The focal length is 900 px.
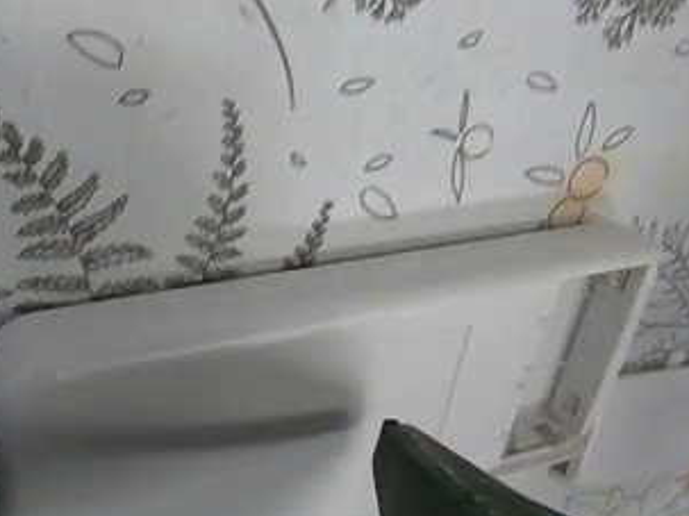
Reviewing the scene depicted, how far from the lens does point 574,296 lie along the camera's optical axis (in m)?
0.190

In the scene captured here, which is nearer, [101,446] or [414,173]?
[101,446]

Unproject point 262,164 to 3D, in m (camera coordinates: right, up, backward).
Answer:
(-0.013, 0.015, -0.145)

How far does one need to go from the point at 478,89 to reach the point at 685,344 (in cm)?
11.0

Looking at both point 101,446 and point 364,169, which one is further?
point 364,169

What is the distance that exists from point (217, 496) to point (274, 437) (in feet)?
0.048

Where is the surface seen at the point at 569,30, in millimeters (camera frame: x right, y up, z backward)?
(37, 38, -164)

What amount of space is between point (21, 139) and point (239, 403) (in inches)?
2.14

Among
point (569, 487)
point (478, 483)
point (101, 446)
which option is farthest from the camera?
point (569, 487)

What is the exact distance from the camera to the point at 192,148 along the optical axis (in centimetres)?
13.6

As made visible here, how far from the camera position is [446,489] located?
0.111 m

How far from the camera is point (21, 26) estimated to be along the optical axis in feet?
0.374

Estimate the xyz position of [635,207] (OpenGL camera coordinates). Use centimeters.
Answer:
(5.9, 1.0, -19.9)

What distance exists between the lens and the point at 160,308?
0.139 meters

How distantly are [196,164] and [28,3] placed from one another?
0.036 m

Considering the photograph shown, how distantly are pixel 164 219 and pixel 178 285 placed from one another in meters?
0.013

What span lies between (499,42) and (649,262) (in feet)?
0.185

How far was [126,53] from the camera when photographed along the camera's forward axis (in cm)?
12.4

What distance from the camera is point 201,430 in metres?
0.143

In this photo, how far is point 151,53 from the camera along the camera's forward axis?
12.6cm

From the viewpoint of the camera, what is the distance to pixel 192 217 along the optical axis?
0.142 metres

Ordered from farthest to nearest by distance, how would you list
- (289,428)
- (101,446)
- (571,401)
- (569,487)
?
(569,487)
(571,401)
(289,428)
(101,446)
